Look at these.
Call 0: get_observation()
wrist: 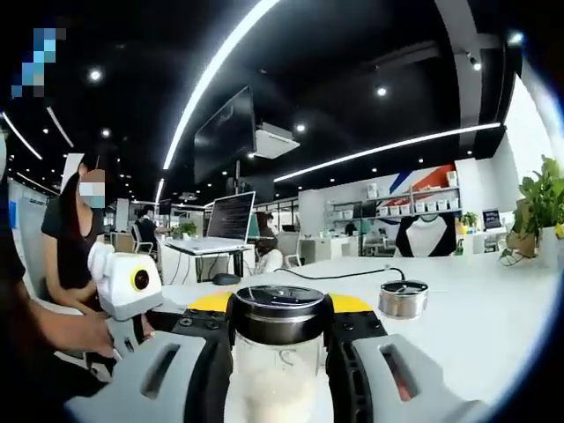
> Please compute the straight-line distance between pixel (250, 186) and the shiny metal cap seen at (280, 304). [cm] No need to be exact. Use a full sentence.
Pixel (250, 186) and the shiny metal cap seen at (280, 304) sit about 206 centimeters from each other.
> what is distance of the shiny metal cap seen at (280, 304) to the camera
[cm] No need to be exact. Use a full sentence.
The shiny metal cap seen at (280, 304) has a depth from the camera of 9 centimeters.
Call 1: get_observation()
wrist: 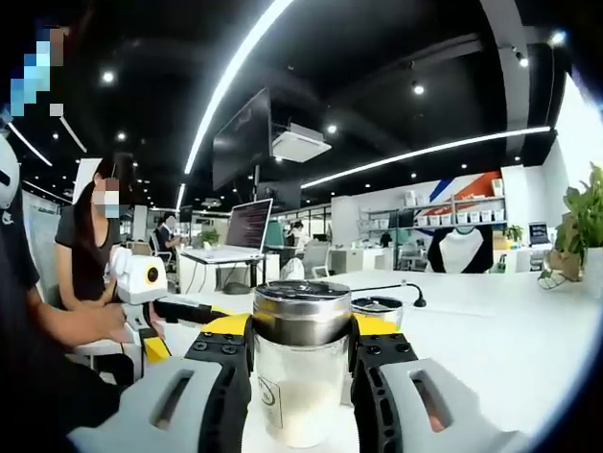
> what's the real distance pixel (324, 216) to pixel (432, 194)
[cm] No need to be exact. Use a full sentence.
The real-world distance between pixel (324, 216) and pixel (432, 194) is approximately 322 centimeters.
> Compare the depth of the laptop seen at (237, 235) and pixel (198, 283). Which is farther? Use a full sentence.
Depth comparison of the laptop seen at (237, 235) and pixel (198, 283): the farther is pixel (198, 283).
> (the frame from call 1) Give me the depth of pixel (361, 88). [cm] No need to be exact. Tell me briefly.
Pixel (361, 88) sits 221 centimeters from the camera.
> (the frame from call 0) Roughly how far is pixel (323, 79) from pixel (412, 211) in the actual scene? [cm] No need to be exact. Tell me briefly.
Between pixel (323, 79) and pixel (412, 211), the distance is 370 centimeters.
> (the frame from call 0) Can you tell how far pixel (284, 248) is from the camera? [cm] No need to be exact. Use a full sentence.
Seen from the camera, pixel (284, 248) lies at a depth of 282 centimeters.
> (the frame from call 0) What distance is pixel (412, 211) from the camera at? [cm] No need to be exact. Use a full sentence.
The estimated depth of pixel (412, 211) from the camera is 380 centimeters.
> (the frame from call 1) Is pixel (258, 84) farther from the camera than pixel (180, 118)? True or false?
False
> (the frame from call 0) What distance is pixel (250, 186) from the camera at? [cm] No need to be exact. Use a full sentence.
Seen from the camera, pixel (250, 186) lies at a depth of 210 centimeters.
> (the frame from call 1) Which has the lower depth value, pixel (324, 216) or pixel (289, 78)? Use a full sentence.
In the comparison between pixel (324, 216) and pixel (289, 78), the closer to the camera is pixel (289, 78).
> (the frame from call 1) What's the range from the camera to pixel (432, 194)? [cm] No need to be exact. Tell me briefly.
The camera's distance to pixel (432, 194) comes out to 447 centimeters.
